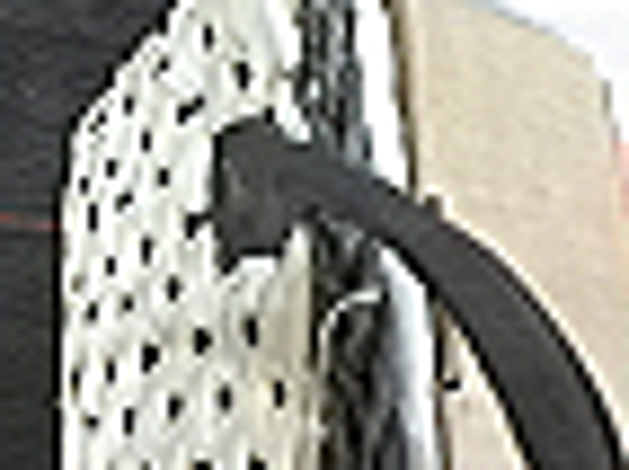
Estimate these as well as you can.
what depth is the spot at pixel x=39, y=22 at
I need it in cm. No need to be exact. Say it as you would aloud.

Fifty-eight centimetres.

what depth is the spot at pixel x=66, y=39 at
I need it in cm. No need to be exact. Say it as you would aloud.

Fifty-nine centimetres.

what depth is the spot at pixel x=13, y=350 at
I need it in cm. No need to be exact. Say it as you would aloud.

Fifty-nine centimetres.

what depth is the spot at pixel x=4, y=172 at
I need it in cm. No need to be exact. Say it as you would aloud.

Fifty-eight centimetres.

what depth is the spot at pixel x=39, y=75 at
I need it in cm. No need to be exact. Say it as you would aloud.

Fifty-eight centimetres.

